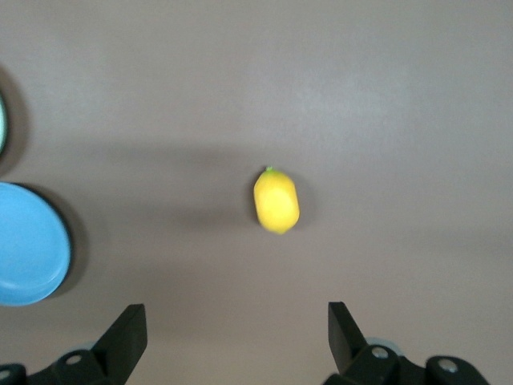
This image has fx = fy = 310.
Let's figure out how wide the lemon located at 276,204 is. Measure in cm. 5.6 cm
